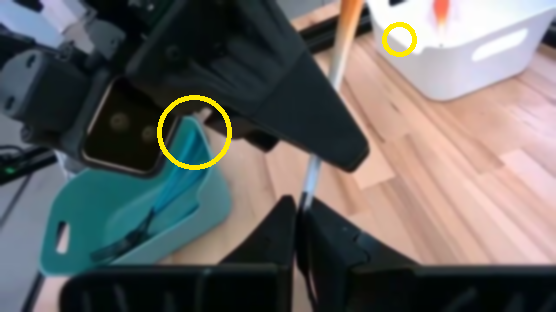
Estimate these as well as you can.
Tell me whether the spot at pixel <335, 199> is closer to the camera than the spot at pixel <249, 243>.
No.
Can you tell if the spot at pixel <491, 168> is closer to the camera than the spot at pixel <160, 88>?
No.
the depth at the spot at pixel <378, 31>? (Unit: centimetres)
42.2
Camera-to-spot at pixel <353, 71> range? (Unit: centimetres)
45.2
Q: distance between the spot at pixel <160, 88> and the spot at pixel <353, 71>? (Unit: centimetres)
40.5
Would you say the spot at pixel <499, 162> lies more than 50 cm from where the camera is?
No.
